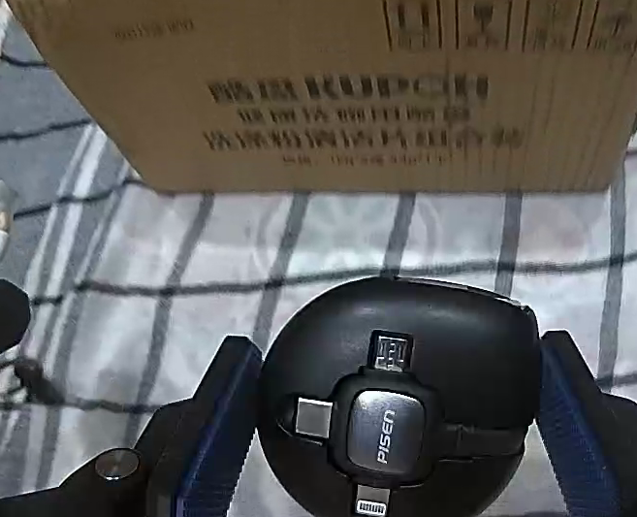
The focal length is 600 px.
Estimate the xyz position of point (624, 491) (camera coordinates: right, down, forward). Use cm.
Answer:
(4.0, 3.3, 6.9)

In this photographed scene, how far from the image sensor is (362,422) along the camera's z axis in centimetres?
10.2

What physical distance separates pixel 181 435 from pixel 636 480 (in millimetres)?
67

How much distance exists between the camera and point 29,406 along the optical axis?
275 mm

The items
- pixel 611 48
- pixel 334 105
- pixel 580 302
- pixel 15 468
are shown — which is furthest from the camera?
pixel 15 468

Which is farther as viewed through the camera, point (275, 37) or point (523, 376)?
point (275, 37)

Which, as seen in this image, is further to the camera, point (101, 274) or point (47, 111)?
point (47, 111)

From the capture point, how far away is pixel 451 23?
0.168 meters

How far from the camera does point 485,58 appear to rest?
18.0 centimetres

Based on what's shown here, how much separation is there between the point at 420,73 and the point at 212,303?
0.151 meters

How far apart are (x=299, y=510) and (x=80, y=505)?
0.184 metres

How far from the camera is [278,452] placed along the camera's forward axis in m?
0.111

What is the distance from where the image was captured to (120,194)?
1.015ft

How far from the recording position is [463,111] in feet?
0.691

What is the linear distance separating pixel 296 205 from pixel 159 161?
0.071 m

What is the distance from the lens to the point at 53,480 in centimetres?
26.8

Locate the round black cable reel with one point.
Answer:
[396,428]

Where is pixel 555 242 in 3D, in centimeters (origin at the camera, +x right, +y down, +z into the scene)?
(10.8, -0.6, 25.9)
